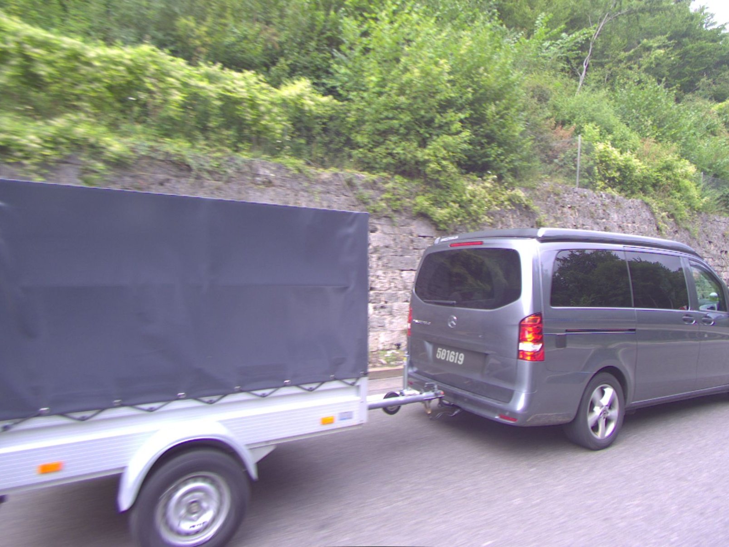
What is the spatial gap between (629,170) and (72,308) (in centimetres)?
1532

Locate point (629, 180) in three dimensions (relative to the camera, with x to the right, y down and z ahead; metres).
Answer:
(8.24, -2.78, 13.62)

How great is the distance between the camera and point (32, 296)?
7.15ft

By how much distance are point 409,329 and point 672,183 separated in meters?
16.1

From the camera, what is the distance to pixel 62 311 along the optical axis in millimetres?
2181

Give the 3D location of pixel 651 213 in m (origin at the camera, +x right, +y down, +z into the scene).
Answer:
(8.91, -1.79, 13.58)

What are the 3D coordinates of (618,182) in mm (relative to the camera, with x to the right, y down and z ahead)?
(7918, -2710, 13669)

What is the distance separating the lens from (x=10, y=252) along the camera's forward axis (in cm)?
212

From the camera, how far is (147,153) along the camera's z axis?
6.67 m

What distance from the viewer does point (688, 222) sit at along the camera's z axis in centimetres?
1479

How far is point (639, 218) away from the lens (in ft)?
43.1

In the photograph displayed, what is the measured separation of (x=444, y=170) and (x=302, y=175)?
10.7 ft

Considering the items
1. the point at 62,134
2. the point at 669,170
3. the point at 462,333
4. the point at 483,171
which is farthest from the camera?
the point at 669,170

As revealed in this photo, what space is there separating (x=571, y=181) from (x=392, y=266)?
38.6 ft

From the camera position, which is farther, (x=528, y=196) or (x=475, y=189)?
(x=528, y=196)

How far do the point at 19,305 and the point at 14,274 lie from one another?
14 centimetres

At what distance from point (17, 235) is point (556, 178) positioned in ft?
38.8

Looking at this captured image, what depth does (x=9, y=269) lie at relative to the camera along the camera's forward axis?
2.16 m

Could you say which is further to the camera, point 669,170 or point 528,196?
point 669,170

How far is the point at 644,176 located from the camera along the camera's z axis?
46.5 ft

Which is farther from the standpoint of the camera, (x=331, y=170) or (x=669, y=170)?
(x=669, y=170)

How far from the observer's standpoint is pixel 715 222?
629 inches

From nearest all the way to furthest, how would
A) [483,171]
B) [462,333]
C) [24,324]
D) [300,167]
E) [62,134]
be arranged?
[24,324] → [462,333] → [62,134] → [300,167] → [483,171]
